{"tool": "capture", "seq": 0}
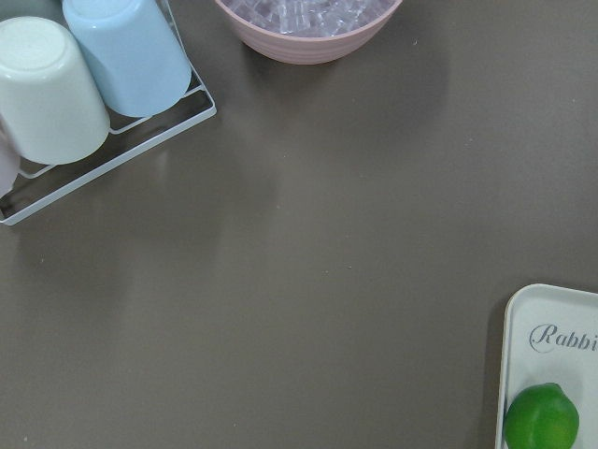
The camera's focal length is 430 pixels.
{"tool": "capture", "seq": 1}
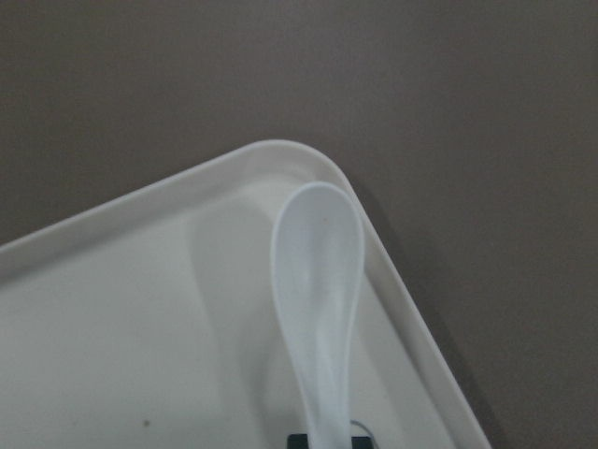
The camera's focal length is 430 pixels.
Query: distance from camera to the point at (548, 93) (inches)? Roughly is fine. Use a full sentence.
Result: From where the picture was taken, the point at (548, 93) is about 9 inches away.
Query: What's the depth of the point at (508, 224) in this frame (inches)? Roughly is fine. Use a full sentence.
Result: The point at (508, 224) appears at a camera distance of 8 inches.
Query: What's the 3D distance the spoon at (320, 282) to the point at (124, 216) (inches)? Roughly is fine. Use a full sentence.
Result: The distance separating the spoon at (320, 282) and the point at (124, 216) is roughly 3 inches.
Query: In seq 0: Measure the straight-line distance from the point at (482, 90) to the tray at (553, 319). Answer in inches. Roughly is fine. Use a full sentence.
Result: From the point at (482, 90) to the tray at (553, 319) it is 10 inches.
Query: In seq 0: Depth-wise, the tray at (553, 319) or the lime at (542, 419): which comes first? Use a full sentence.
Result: Comparing the tray at (553, 319) with the lime at (542, 419), the nearer to the camera is the lime.
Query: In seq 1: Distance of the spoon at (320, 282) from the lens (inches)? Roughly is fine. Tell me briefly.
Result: The depth at the spoon at (320, 282) is 7 inches.
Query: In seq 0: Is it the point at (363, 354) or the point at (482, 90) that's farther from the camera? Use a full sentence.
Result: Of the point at (363, 354) and the point at (482, 90), the one farther from the camera is the point at (482, 90).
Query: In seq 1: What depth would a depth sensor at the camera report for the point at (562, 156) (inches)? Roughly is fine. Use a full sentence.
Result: From the lens, the point at (562, 156) is about 9 inches away.
